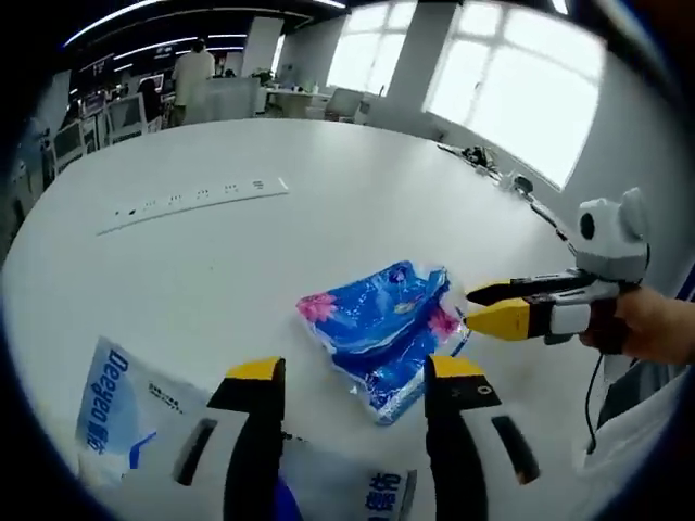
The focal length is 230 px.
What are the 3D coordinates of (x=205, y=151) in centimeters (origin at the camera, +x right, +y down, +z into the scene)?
(-31.3, -22.3, 36.8)

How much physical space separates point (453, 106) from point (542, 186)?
4.074 ft

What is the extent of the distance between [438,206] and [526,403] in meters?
0.356

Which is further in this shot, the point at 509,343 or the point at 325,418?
the point at 509,343

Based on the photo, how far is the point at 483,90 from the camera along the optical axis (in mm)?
1550

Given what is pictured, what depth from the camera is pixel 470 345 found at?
188mm

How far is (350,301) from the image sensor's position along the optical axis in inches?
7.34

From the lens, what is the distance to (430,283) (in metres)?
0.189

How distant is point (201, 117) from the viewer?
36.40 inches

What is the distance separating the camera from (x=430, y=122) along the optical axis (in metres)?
2.133

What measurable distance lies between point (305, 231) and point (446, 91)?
264.0cm

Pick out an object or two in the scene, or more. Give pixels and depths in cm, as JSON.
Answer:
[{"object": "blue packet", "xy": [382, 326], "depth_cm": 15.6}]

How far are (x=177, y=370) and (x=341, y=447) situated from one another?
0.393 ft

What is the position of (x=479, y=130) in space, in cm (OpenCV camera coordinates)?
(123.7, -126.2, 177.6)

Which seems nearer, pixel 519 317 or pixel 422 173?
pixel 519 317

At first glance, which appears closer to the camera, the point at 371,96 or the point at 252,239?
the point at 252,239

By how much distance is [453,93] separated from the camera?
1.831 metres

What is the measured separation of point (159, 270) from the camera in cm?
15.6
